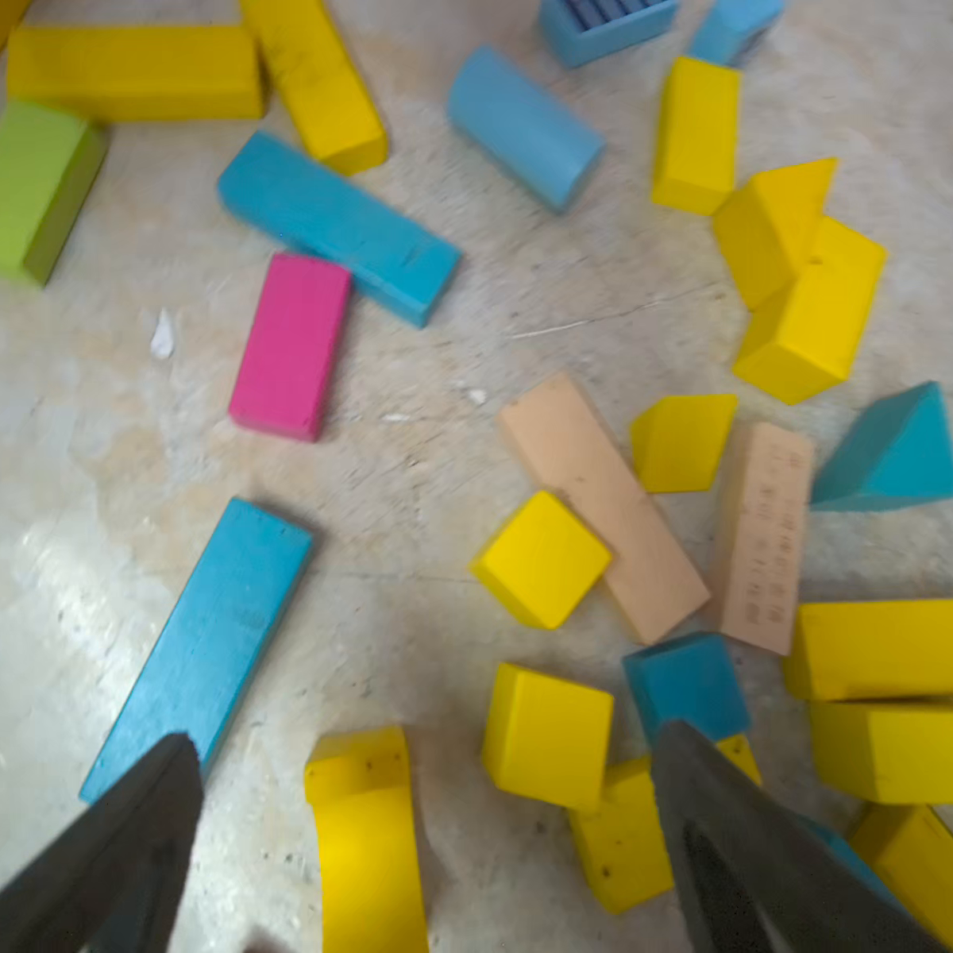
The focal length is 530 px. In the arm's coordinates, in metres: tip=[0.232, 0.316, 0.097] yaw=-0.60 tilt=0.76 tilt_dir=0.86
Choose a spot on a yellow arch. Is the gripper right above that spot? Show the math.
Yellow arch: pixel (367, 826)
Where the gripper would land: (394, 712)
Gap right in the picture ≈ -0.008 m
Gap up in the picture ≈ -0.026 m
Picture right, in the arm's axes = (cos(yaw), sin(yaw)) = (cos(-0.60), sin(-0.60)) = (0.825, -0.565)
Picture up, in the arm's axes = (-sin(yaw), cos(yaw)) = (0.565, 0.825)
Move = gap right * picture right + gap up * picture up = -0.008 * (0.825, -0.565) + (-0.026) * (0.565, 0.825) = (-0.021, -0.017) m
Goal = tip + move = (0.232, 0.316) + (-0.021, -0.017) = (0.211, 0.299) m
Distance to move = sqrt((-0.021)^2 + (-0.017)^2) = 0.027 m
Lined up (within 0.02 m)? 0.027 >= 0.02, so no
